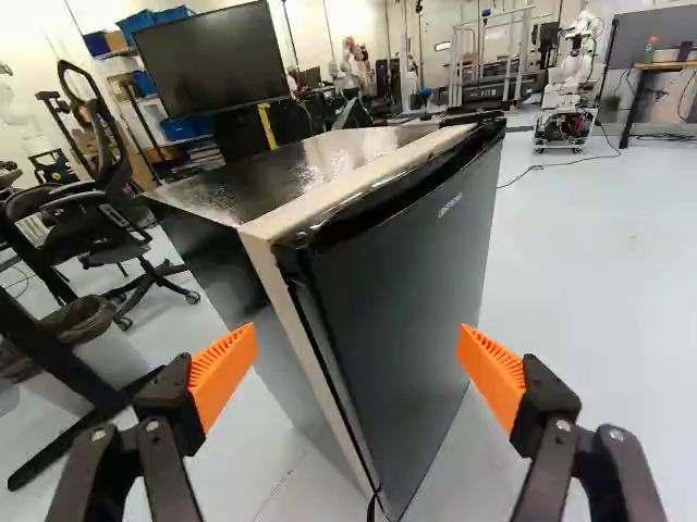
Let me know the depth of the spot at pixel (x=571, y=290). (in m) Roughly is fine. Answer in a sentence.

The distance from the camera to the spot at pixel (x=571, y=290) is 1.15 m.

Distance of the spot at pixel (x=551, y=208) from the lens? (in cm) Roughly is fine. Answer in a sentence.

The spot at pixel (x=551, y=208) is at a depth of 180 cm.

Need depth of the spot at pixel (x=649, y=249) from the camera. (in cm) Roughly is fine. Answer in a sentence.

The estimated depth of the spot at pixel (x=649, y=249) from the camera is 130 cm.

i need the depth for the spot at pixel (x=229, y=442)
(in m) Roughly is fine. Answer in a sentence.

The spot at pixel (x=229, y=442) is at a depth of 0.84 m.

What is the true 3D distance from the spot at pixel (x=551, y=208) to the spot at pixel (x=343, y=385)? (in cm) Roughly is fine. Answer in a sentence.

The direct distance between the spot at pixel (x=551, y=208) and the spot at pixel (x=343, y=385) works out to 213 cm.

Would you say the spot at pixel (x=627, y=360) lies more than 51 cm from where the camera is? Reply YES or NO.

YES.

